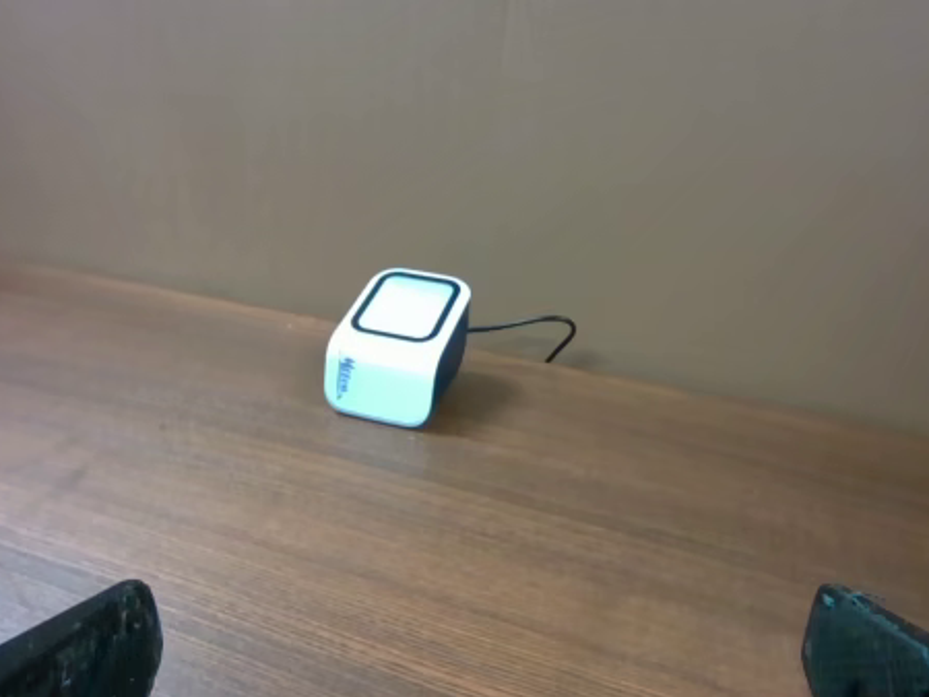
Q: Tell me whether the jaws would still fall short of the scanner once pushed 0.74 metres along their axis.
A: no
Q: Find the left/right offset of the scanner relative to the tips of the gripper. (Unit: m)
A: left: 0.067 metres
